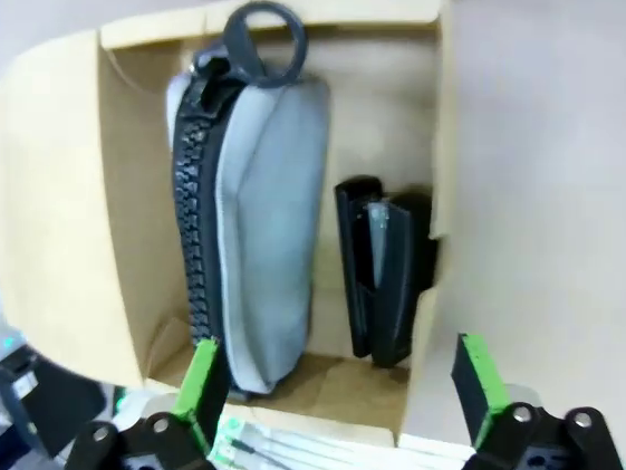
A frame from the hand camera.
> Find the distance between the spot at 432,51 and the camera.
It's about 22.1 cm away.
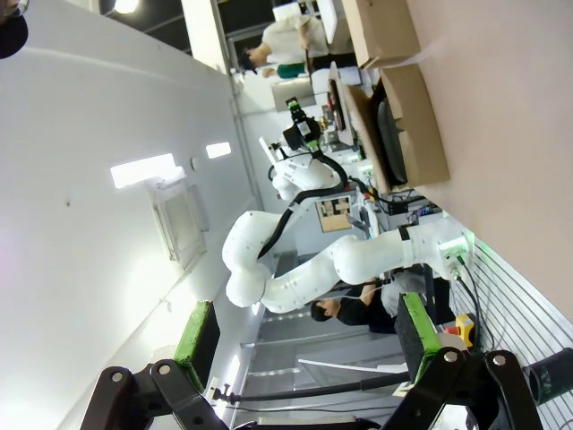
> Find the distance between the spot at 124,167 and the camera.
It's about 227.8 cm away.
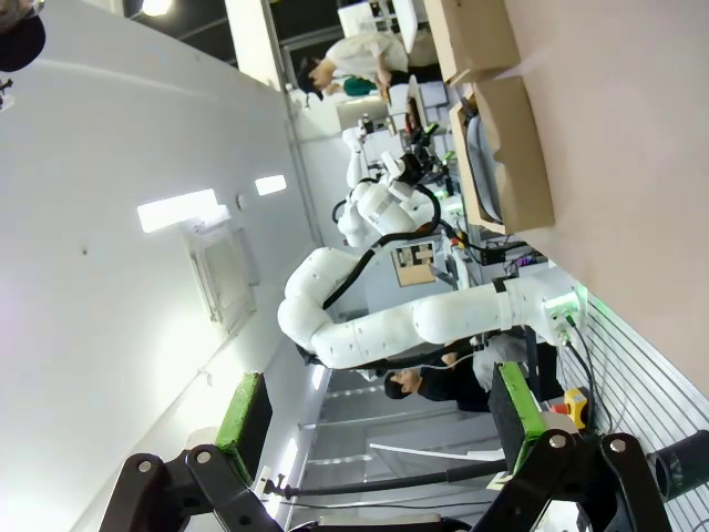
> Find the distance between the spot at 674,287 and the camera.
It's about 28.3 cm away.
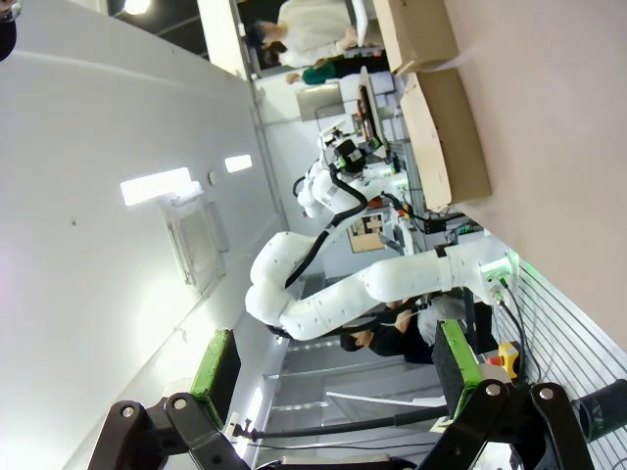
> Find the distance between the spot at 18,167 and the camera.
It's about 126.2 cm away.
